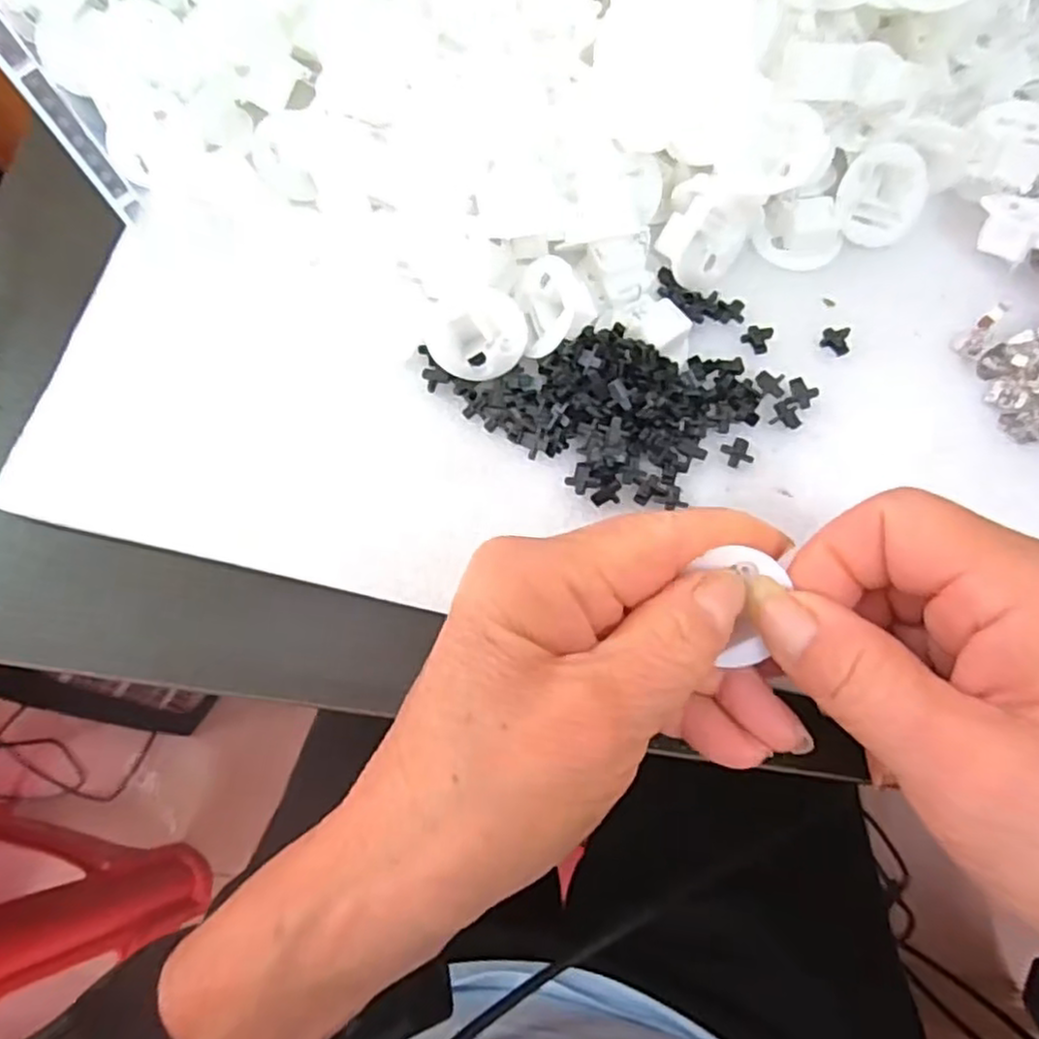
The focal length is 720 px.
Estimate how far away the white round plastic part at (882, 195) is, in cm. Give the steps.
Edge pixels: (882, 143), (882, 247)
True span ≈ 3.7 cm
Apparent span = 247 - 143 = 104 px
Distance = focal length × true span / apparent span = 720 × 3.7 / 104 = 25.6 cm
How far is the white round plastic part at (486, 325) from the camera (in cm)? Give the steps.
Edge pixels: (423, 336), (528, 336)
True span ≈ 3.6 cm
Apparent span = 528 - 423 = 105 px
Distance = focal length × true span / apparent span = 720 × 3.6 / 105 = 24.7 cm
